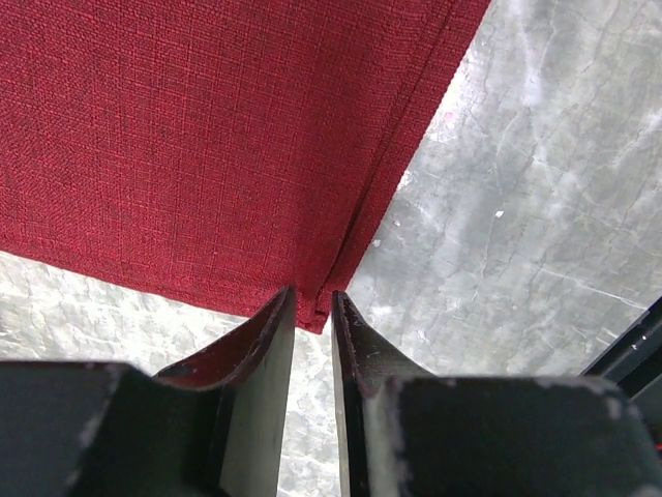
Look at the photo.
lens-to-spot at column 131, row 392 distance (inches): 1.3
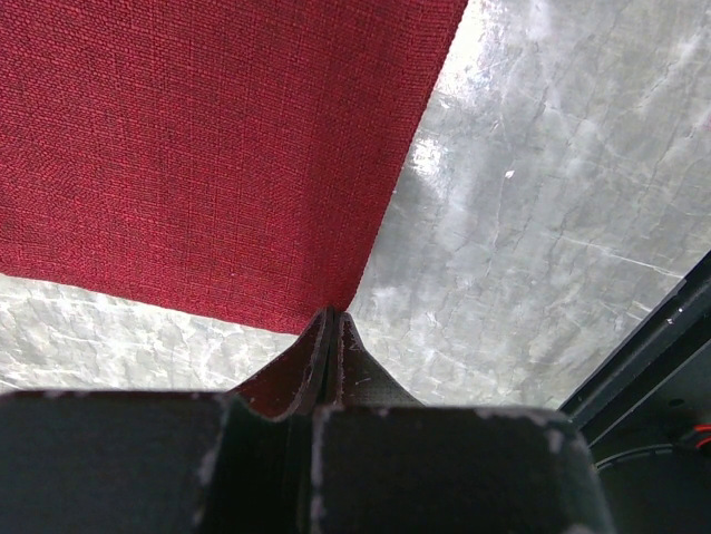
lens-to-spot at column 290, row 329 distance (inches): 6.8
